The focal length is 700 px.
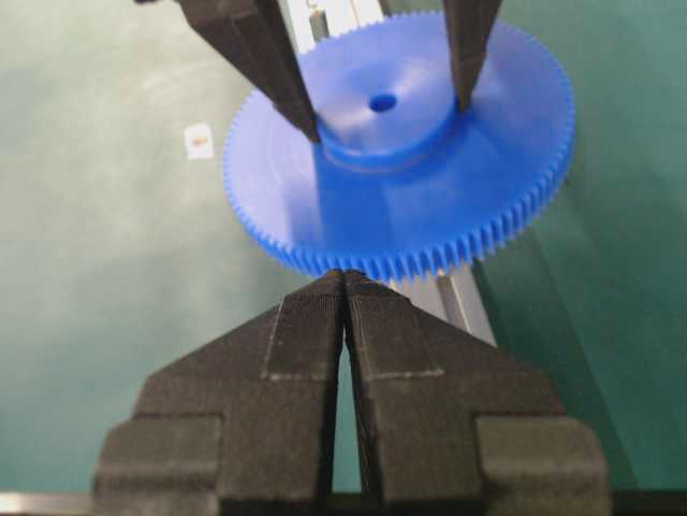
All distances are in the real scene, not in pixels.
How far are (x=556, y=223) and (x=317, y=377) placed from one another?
310 mm

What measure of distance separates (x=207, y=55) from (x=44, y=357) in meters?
0.24

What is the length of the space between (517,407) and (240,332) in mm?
48

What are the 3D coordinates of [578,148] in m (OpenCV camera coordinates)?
(0.138, -0.069, 0.404)

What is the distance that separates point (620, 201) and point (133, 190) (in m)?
0.29

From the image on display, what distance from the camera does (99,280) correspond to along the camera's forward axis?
1.338 ft

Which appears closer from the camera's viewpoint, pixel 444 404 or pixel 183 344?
pixel 444 404

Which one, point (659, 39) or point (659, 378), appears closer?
point (659, 378)

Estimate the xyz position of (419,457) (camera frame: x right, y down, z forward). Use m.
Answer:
(0.009, 0.022, 0.080)

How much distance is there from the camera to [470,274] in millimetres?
350

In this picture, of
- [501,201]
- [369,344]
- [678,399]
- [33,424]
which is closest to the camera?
[369,344]

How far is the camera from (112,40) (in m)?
0.52

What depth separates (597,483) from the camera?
0.08 m

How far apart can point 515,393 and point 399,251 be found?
5.36 inches

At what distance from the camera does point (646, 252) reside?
36.2 cm

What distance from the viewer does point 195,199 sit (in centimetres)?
42.8

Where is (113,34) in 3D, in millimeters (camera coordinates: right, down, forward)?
(-170, -176, 526)

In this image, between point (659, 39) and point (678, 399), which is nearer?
point (678, 399)

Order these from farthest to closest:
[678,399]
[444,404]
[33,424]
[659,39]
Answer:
1. [659,39]
2. [33,424]
3. [678,399]
4. [444,404]

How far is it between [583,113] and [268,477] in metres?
0.39

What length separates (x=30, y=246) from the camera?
42.9cm

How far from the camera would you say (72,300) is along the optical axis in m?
0.40

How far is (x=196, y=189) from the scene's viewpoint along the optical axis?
432 millimetres
